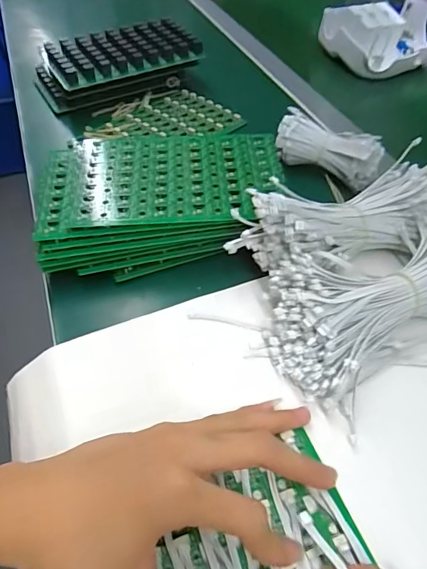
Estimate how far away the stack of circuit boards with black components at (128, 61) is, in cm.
56.9
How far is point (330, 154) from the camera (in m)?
0.415
